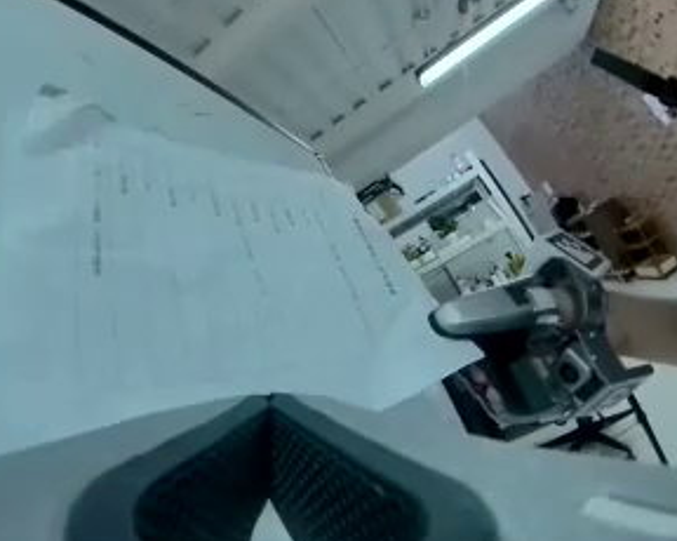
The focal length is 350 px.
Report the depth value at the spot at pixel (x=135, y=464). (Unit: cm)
Along the camera's viewing axis, the spot at pixel (x=135, y=464) is 6.2 cm out.
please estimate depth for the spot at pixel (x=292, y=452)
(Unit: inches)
The depth of the spot at pixel (x=292, y=452) is 3.6 in.
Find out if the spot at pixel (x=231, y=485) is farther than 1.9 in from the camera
Yes.
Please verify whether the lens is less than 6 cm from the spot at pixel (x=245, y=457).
No.
